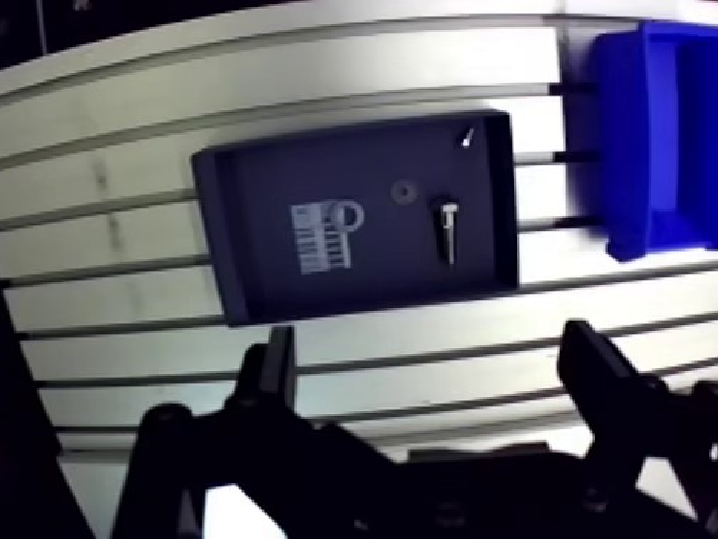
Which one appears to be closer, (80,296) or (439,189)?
(439,189)

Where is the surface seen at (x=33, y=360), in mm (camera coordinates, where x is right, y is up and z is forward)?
(-289, -81, 423)

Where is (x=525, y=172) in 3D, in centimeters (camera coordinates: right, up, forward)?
(12.0, 7.0, 38.1)

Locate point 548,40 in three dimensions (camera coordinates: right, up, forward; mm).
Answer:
(135, 161, 348)

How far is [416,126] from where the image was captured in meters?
0.362

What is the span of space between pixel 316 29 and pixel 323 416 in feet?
0.992

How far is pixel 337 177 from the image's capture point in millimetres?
372

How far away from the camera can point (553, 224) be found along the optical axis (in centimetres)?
40.4

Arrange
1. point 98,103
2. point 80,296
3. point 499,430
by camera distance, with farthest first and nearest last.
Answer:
point 499,430
point 80,296
point 98,103

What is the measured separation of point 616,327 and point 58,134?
1.555 ft

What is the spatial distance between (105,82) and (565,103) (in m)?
0.330

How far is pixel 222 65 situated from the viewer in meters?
0.349

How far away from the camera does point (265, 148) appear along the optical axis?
1.195 ft

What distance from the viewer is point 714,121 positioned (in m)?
0.339

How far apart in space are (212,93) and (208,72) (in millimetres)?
16

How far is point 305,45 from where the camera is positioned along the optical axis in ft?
1.136

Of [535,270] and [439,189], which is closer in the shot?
[439,189]

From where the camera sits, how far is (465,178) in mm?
375

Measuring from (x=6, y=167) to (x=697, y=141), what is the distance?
0.547 m

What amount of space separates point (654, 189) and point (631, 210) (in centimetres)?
6.7

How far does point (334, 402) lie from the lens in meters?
0.442

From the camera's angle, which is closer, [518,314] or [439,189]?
[439,189]

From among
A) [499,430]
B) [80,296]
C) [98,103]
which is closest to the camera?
[98,103]
